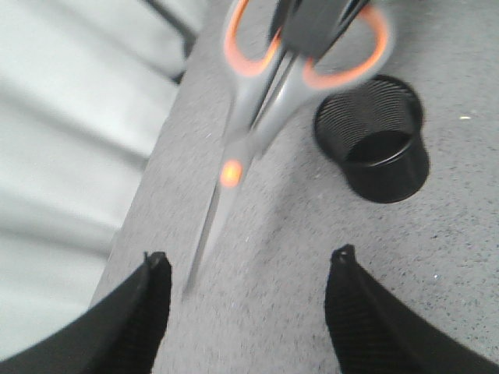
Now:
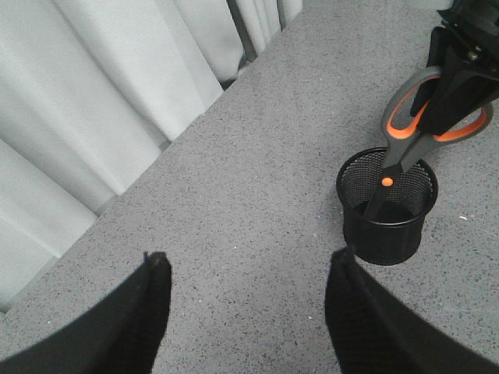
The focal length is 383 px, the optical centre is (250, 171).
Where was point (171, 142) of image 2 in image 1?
[148, 160]
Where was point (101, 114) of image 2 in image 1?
[60, 163]
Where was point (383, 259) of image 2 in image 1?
[398, 194]
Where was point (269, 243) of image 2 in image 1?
[279, 222]
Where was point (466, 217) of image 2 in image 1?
[468, 116]
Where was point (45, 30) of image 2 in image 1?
out of view
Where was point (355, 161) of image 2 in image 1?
[324, 108]
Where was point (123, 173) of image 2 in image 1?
[111, 210]
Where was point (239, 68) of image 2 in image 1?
[186, 56]
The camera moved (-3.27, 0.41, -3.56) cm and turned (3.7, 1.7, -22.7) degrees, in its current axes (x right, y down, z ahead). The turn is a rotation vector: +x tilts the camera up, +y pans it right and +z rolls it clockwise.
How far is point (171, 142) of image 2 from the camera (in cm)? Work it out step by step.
In image 1: (148, 160)
Lens distortion: small
With the camera's turn undone = (148, 160) rotated by (-3.7, -1.7, 22.7) degrees = (144, 143)
Disparity in x = 144 − 171 = -27 px
Pixels from centre = 144 − 250 = -106 px
Depth = (focal length × move right − pixels from centre × move ahead) ÷ disparity = (383 × (-3.27) − (-106) × (-3.56)) ÷ (-27) = (-1252.41 − 377.36) ÷ (-27) = -1629.77 ÷ (-27) = 60.4 cm
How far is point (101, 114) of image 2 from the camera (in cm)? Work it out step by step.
In image 1: (60, 163)
Lens distortion: small
With the camera's turn undone = (60, 163) rotated by (-3.7, -1.7, 22.7) degrees = (60, 112)
Disparity in x = 60 − 101 = -41 px
Pixels from centre = 60 − 250 = -190 px
Depth = (focal length × move right − pixels from centre × move ahead) ÷ disparity = (383 × (-3.27) − (-190) × (-3.56)) ÷ (-41) = (-1252.41 − 676.4) ÷ (-41) = -1928.81 ÷ (-41) = 47.0 cm
